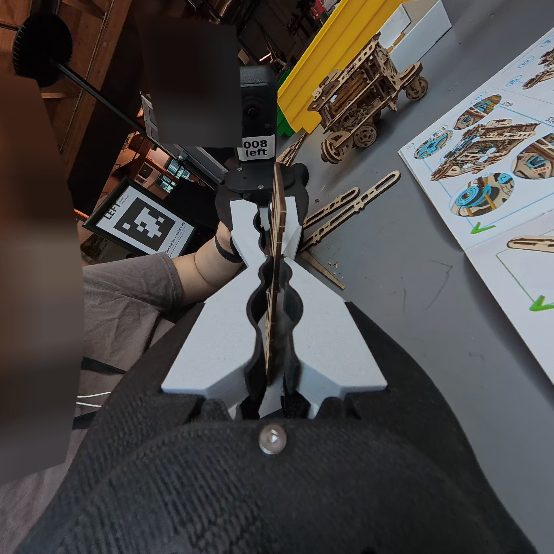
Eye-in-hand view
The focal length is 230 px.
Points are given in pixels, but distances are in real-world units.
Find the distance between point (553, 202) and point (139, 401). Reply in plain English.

Around 19.0 centimeters, point to point.

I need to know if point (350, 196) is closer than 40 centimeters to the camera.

yes

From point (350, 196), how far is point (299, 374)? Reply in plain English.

Approximately 24.3 centimeters.

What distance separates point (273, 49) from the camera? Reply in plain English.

I'd say 458.6 centimeters.

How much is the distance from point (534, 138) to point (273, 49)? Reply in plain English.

Roughly 627.8 centimeters.

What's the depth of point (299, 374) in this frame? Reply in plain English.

Looks like 7.0 centimeters.

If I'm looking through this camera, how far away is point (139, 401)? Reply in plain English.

Looks like 6.1 centimeters.

